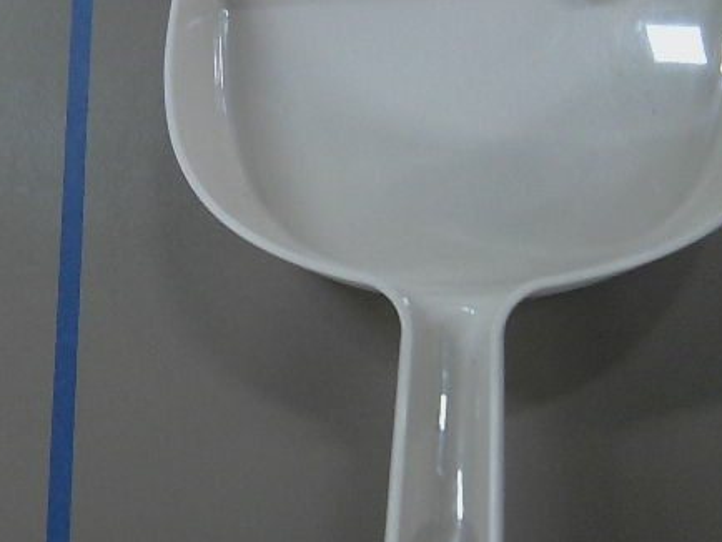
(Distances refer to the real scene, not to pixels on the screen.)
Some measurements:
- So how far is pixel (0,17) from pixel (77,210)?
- 10.7cm.
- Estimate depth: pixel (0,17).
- 35.8cm.
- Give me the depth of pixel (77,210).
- 33.1cm.
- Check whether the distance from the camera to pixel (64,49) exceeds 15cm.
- Yes.
